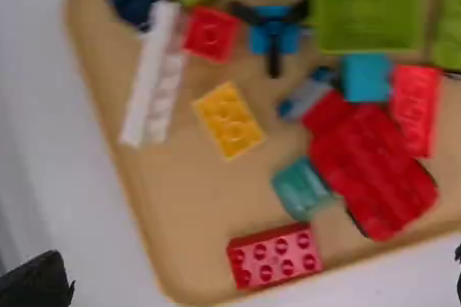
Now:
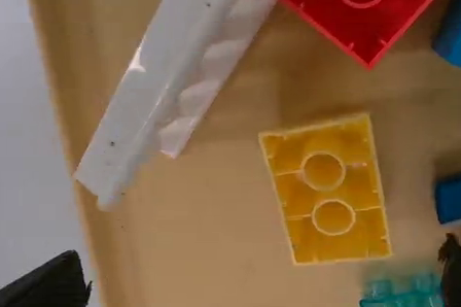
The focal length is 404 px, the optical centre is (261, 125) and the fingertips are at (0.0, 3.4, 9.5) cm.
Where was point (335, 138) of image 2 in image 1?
[224, 95]
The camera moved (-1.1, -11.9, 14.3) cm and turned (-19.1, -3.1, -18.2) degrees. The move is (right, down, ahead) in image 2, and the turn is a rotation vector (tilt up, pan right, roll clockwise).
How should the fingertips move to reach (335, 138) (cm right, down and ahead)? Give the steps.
Match in image 1: (224, 95)
Lens distortion: small
With the camera's turn undone = (224, 95) rotated by (19.1, 3.1, 18.2) degrees = (278, -54)
Disparity in y = -54 − 138 = -192 px
Pixels from centre = -54 − 125 = -179 px
Depth = (focal length × move down − pixels from centre × move ahead) / disparity = (404 × (-11.9) − (-179) × 14.3) / (-192) = (-4807.6 − (-2559.7)) / (-192) = -2247.9 / (-192) = 11.7 cm
Right of the camera = (x − centre x) × depth / focal length = (335 − 261) × 11.7 / 404 = 2.1 cm
Down from the camera = (y − centre y) × depth / focal length = (138 − 125) × 11.7 / 404 = 0.4 cm
From the fingertips = (right, down, depth) − fingertips = (2.1, 0.4, 11.7) − (0.0, 3.4, 9.5) = (2.1, -3.0, 2.2) cm
Between the fingers? no
